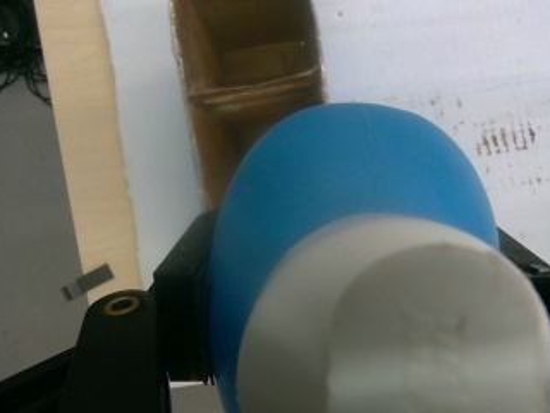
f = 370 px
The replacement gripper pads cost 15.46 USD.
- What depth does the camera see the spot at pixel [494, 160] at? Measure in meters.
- 0.426 m.
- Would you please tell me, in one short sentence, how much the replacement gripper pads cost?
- The replacement gripper pads cost 15.46 USD.
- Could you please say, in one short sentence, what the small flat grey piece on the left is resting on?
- The small flat grey piece is resting on the edge of the pale wooden surface.
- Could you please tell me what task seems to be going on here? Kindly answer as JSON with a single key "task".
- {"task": "gripping a rounded blue and white object"}
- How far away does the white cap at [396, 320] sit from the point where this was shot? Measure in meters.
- 0.059 m.
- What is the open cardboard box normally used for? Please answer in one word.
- Storage
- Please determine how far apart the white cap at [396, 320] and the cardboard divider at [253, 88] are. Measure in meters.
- 0.272 m.
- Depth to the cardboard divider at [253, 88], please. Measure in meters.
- 0.304 m.
